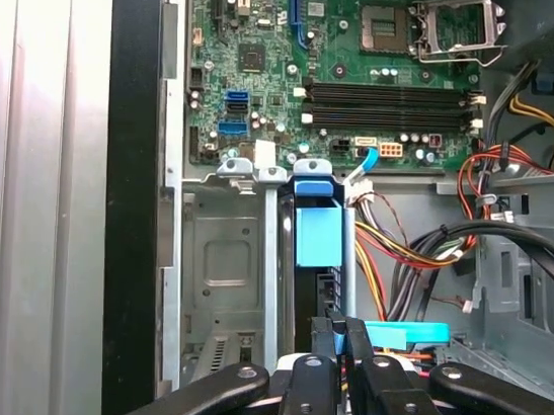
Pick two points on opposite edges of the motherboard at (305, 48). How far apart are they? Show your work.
Real size ≈ 23.2 cm
Edges: (190, 44), (473, 54)
Size in the image = √((473 − 190)² + (54 − 44)²) = 283 px
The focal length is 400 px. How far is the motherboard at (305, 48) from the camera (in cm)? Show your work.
Distance from the camera = focal length × real size / size in the image = 400 × 23.2 / 283 = 32.8 cm
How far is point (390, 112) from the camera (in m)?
0.330
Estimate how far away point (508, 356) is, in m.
0.310
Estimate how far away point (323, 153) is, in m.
0.324
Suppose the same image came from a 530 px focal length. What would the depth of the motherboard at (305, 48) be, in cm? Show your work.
Distance from the camera = focal length × real size / size in the image = 530 × 23.2 / 283 = 43.4 cm
